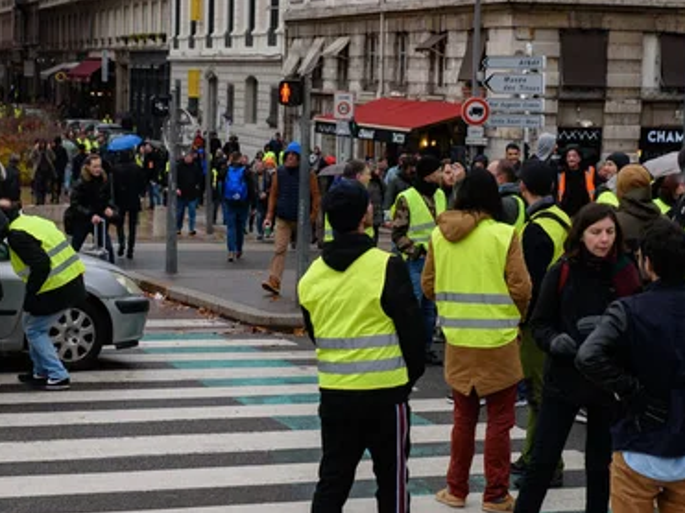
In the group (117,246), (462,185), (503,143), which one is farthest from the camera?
(503,143)

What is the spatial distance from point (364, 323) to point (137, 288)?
278 inches

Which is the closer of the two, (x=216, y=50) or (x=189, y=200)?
(x=189, y=200)

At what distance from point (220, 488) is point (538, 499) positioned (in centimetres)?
248

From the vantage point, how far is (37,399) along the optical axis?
12.2m

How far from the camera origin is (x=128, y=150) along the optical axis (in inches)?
1152

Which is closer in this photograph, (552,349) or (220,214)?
(552,349)

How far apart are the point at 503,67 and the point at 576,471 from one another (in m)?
13.0

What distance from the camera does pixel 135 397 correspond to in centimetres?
1242

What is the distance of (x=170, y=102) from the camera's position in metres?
25.0

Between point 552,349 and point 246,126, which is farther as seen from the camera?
point 246,126

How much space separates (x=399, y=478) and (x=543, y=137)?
1054cm

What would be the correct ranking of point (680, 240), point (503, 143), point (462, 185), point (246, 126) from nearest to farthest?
point (680, 240) → point (462, 185) → point (503, 143) → point (246, 126)

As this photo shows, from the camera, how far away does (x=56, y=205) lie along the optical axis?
3588 centimetres

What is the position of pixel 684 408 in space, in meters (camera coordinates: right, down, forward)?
(1.25, 0.56, 6.05)

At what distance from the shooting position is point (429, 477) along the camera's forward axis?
9.99 m

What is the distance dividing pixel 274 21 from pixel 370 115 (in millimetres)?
15735

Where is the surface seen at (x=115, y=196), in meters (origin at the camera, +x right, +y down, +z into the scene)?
(-3.35, -0.89, 24.45)

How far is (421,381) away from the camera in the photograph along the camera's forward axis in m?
13.8

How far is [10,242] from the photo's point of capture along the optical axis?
12304 millimetres

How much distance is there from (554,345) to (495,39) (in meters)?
29.4

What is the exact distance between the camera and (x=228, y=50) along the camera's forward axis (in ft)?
201

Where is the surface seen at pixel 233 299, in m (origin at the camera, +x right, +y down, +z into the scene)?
(-1.25, 0.50, 19.06)
